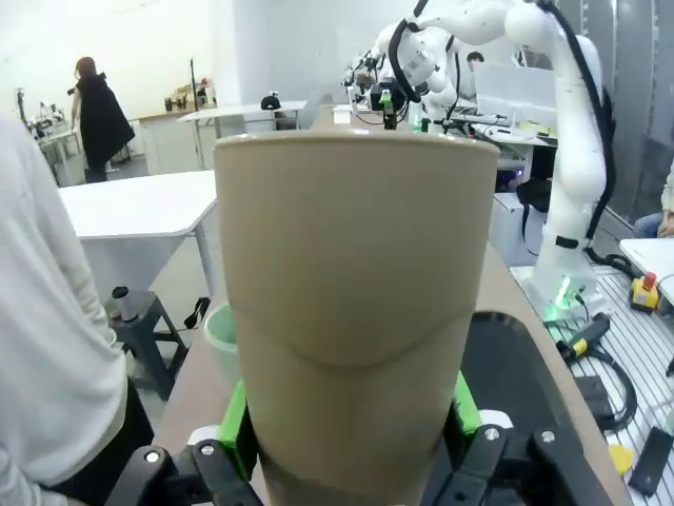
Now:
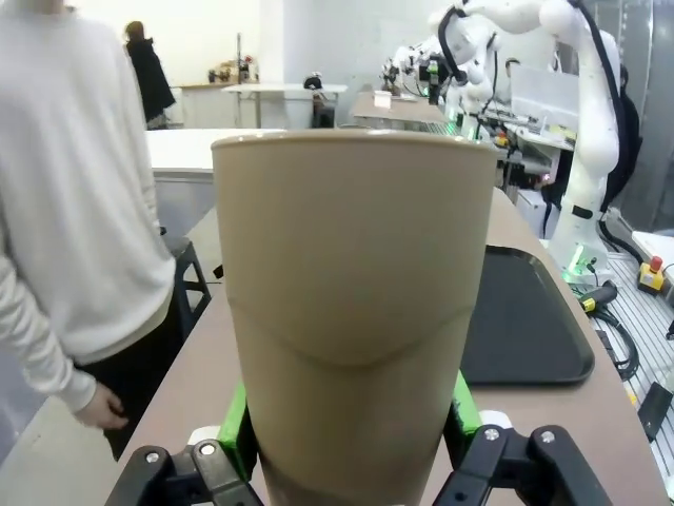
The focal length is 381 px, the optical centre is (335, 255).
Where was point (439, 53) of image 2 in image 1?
[391, 75]
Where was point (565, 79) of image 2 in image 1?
[531, 74]
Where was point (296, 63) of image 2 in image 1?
[253, 83]
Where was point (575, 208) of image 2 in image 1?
[558, 238]
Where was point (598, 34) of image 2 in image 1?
[575, 40]
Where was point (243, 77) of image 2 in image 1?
[201, 102]
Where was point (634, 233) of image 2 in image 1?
[621, 240]
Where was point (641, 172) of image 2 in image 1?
[617, 151]
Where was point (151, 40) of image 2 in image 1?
[103, 75]
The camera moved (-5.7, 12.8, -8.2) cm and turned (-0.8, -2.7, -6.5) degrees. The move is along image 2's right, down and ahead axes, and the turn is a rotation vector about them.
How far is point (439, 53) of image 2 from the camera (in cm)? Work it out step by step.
Match in image 1: (391, 75)
Lens distortion: too large to triangulate
Depth by eye ~ 93.1 cm
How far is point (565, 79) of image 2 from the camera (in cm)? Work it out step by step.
Match in image 1: (531, 74)
Lens distortion: too large to triangulate
Depth by eye ~ 186.8 cm
